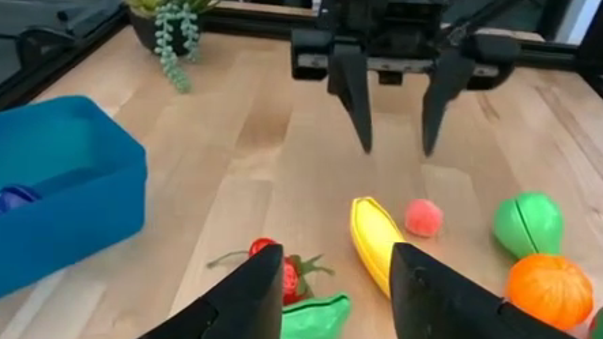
<question>Say how far the tool tip is from the green pod at (315, 317). Round it.</question>
<answer>~15cm</answer>
<question>Robot, how far forward along the approach axis is the pink toy fruit at (424, 215) from your fingertips? Round it.</question>
<answer>~22cm</answer>
<question>The blue tub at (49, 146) sits on which side of the fingers, left or right?</question>
<answer>left</answer>
<question>60cm forward along the gripper axis — would that still leave it short of the blue tub?</question>
<answer>no</answer>
